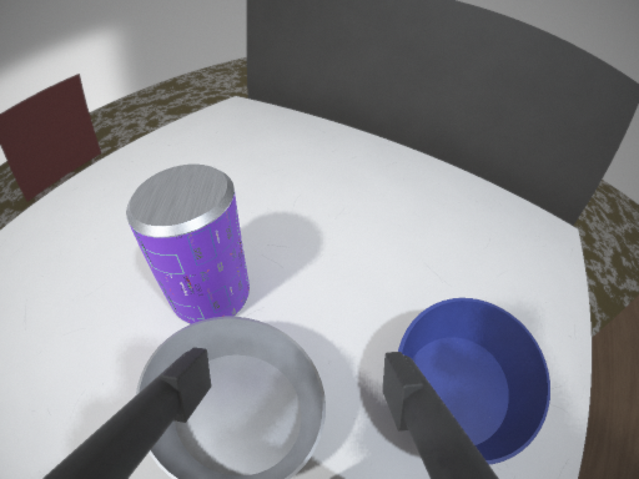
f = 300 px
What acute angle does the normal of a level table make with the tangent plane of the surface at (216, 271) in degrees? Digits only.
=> 0
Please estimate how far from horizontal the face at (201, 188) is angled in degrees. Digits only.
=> 0
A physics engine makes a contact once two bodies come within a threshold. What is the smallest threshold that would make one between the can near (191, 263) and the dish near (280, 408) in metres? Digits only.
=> 0.017
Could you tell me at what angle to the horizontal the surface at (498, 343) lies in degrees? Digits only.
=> 67
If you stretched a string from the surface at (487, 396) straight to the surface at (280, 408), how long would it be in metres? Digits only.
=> 0.159
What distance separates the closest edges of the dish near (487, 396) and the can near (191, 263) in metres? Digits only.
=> 0.124
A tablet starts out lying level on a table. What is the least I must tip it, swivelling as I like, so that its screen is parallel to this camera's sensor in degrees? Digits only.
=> 45
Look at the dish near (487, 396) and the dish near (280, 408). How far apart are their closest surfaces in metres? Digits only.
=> 0.044
